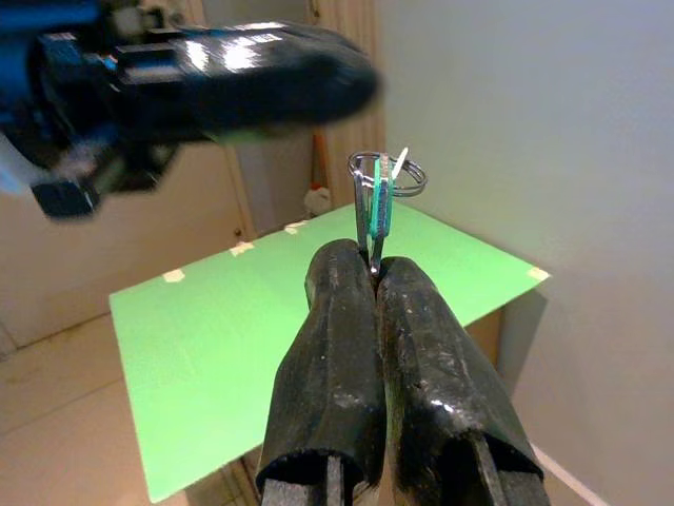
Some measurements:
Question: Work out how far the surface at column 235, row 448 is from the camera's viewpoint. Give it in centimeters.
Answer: 44.5

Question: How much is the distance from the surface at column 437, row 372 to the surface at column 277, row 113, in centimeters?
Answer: 8.4

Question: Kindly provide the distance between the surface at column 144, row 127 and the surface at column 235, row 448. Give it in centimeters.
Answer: 40.9

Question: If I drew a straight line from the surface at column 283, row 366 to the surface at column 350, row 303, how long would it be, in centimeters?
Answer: 1.5

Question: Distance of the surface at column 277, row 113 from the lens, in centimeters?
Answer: 11.7

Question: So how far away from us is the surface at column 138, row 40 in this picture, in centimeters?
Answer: 12.3

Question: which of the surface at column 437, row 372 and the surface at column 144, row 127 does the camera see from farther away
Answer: surface at column 144, row 127

